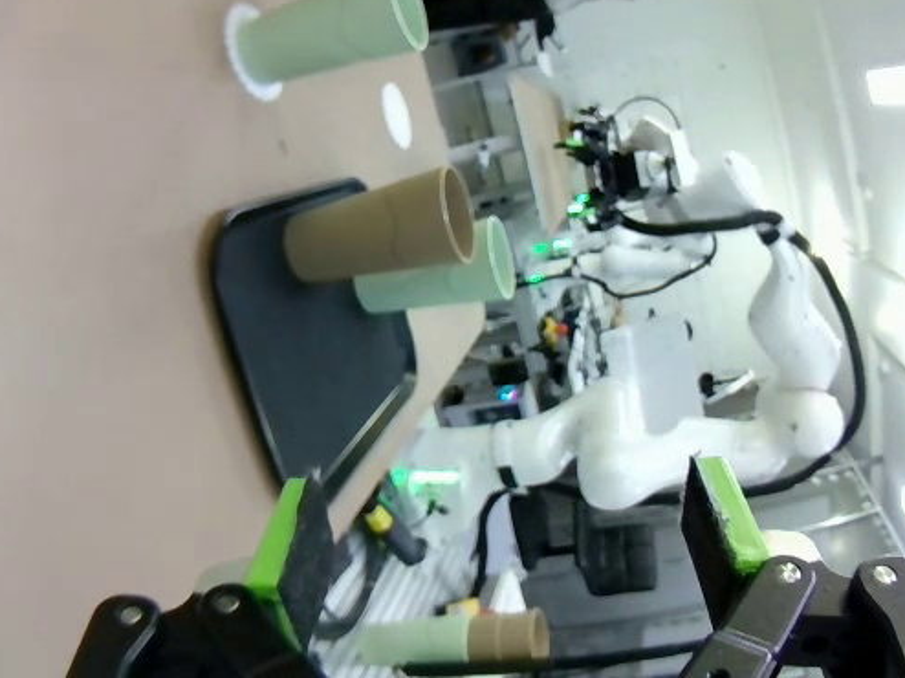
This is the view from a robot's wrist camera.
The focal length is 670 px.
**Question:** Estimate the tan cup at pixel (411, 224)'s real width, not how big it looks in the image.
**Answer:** 2.8 in

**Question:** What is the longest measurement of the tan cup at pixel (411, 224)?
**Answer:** 6.8 in

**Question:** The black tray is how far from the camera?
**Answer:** 24.4 in

